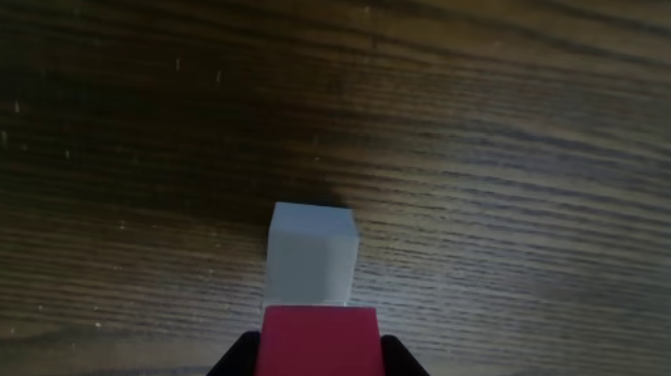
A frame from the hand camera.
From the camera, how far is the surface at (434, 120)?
about 0.140 m
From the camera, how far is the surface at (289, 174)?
about 0.141 m
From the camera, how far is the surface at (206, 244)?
about 0.145 m
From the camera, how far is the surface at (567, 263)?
about 0.157 m
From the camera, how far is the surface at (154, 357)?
about 0.156 m
